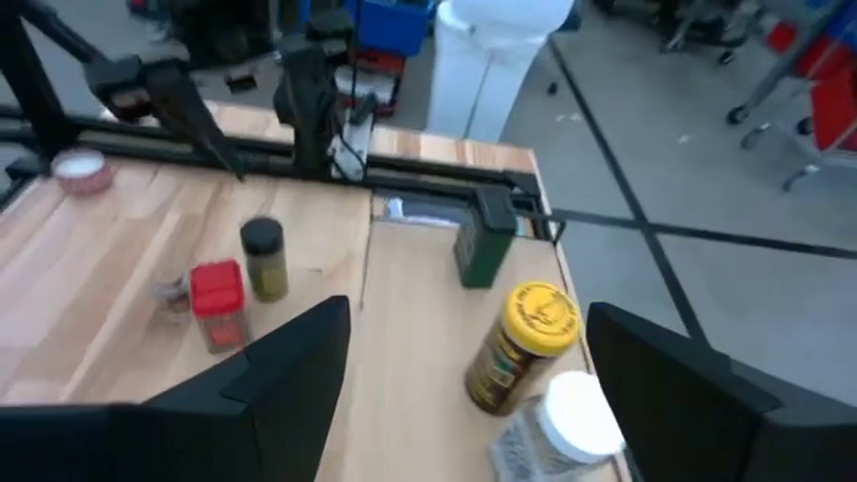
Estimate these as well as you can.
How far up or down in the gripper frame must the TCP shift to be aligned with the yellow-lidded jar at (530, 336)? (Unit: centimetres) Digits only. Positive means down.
8.4
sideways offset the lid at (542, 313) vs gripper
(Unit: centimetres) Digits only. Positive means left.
-5.7
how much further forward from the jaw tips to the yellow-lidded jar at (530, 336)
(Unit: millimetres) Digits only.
123
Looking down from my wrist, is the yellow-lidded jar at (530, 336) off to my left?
No
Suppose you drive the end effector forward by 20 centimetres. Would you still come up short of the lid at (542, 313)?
No
